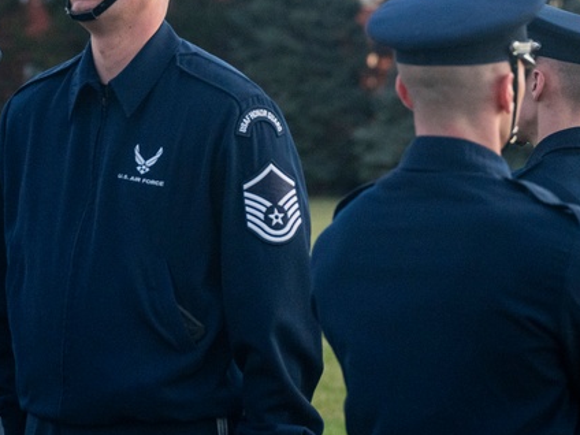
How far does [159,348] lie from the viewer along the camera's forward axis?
4055mm

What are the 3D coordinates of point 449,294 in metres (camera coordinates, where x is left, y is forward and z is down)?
(-0.34, 3.23, 0.16)

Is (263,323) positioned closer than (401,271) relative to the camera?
No

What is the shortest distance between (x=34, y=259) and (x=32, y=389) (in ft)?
1.24

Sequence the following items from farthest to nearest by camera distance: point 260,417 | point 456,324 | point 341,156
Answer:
point 341,156, point 260,417, point 456,324

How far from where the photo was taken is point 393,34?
11.2ft

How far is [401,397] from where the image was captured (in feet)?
10.8

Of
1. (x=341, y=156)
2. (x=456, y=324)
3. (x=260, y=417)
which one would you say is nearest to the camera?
(x=456, y=324)

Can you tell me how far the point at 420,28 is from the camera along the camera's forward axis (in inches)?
133

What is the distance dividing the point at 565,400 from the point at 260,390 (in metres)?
1.00

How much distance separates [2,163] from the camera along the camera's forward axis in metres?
4.60

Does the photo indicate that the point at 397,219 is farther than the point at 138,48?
No

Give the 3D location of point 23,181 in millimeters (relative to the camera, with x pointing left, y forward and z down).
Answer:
(791, 4433, -108)

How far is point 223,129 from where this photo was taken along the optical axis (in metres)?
4.19

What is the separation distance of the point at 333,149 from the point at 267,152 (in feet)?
146

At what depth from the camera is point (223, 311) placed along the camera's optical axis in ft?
13.6

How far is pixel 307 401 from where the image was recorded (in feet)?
13.4

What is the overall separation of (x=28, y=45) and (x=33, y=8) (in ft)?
12.5

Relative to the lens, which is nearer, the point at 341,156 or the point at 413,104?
the point at 413,104

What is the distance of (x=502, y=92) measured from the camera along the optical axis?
3.43 metres

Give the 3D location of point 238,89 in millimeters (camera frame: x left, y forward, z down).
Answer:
(145, 4261, -362)

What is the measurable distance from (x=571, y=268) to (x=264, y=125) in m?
1.28

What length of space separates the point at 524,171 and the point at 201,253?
1.09 m
